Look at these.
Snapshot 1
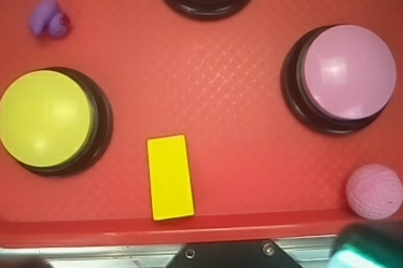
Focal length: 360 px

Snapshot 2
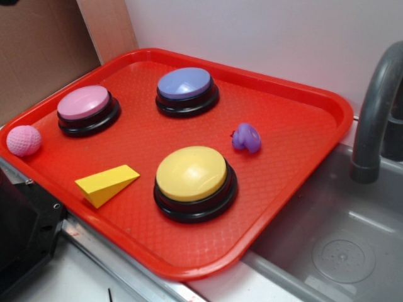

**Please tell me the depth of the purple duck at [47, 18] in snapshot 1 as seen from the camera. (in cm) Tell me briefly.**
It's roughly 25.9 centimetres from the lens.

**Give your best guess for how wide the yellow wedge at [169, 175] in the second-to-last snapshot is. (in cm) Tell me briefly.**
Looks like 2.9 centimetres.

